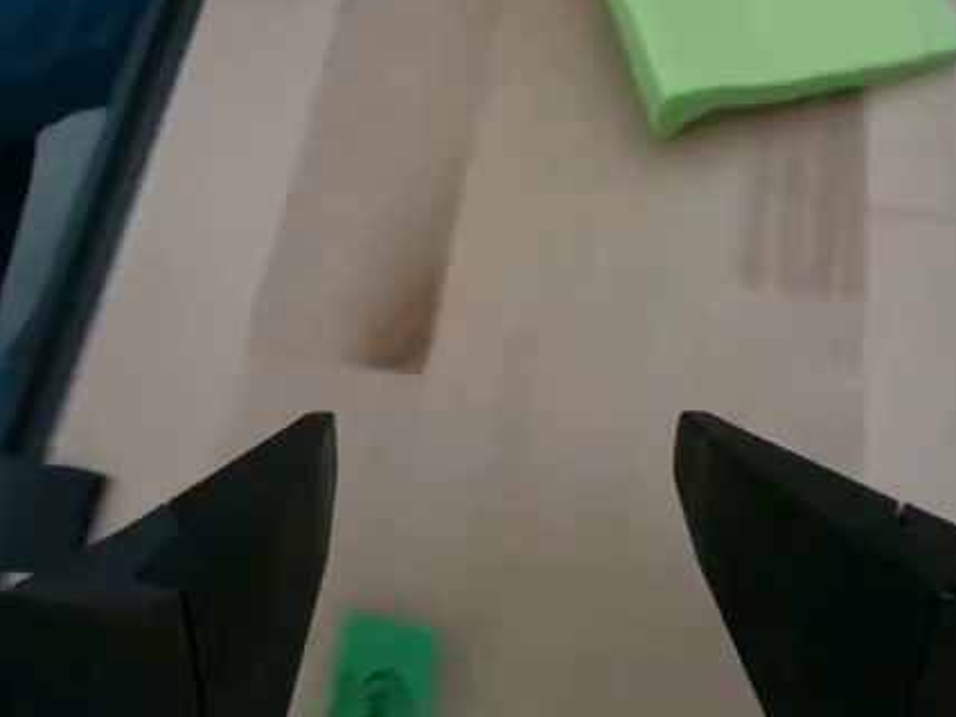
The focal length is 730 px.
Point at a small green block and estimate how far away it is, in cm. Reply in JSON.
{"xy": [388, 670], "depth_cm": 14.7}
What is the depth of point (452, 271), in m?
0.18
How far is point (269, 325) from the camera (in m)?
0.18
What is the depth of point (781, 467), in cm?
8.4
